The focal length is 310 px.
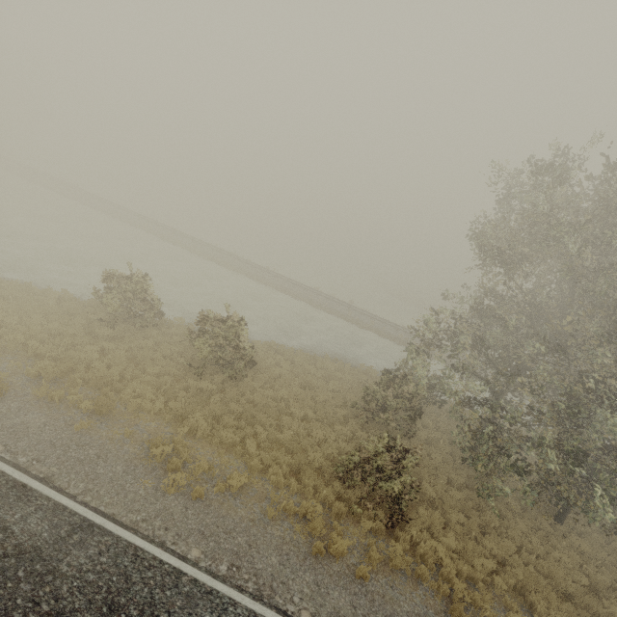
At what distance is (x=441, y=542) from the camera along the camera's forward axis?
34.2 ft

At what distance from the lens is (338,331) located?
29.6 meters

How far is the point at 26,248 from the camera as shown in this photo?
2148 centimetres

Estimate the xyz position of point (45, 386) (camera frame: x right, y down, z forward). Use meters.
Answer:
(-8.50, 2.51, 9.98)

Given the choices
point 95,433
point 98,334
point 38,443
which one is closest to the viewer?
point 38,443

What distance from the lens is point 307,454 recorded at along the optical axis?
12367mm

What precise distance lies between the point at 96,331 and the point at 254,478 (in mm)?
9763

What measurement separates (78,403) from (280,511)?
7.44m

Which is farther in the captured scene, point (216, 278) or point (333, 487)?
point (216, 278)

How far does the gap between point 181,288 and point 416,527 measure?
22.2 metres

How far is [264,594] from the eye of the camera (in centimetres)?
729

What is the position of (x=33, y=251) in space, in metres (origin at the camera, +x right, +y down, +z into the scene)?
(-19.13, -3.99, 21.44)

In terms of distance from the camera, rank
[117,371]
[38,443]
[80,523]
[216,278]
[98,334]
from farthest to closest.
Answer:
1. [216,278]
2. [98,334]
3. [117,371]
4. [38,443]
5. [80,523]

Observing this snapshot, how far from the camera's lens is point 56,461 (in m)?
8.38

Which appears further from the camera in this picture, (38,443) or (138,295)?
(138,295)

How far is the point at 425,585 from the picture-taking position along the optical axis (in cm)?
894

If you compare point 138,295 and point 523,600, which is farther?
point 138,295

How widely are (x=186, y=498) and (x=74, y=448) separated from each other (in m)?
3.56

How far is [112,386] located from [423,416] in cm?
1592

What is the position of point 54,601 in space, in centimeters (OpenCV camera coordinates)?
(-476, 548, 578)
